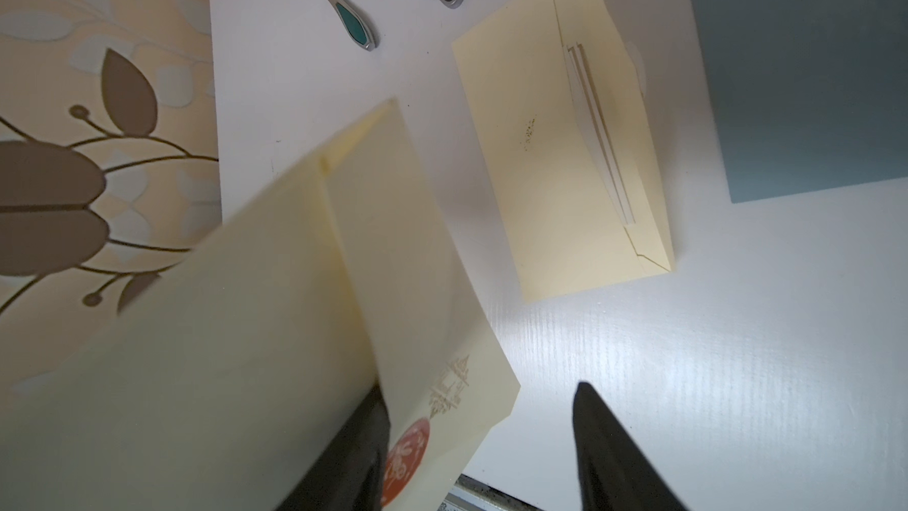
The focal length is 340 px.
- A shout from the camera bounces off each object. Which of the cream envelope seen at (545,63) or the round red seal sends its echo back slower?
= the cream envelope
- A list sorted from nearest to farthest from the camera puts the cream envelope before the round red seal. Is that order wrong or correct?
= wrong
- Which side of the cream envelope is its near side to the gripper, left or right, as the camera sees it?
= left
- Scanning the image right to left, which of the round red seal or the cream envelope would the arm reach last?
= the round red seal
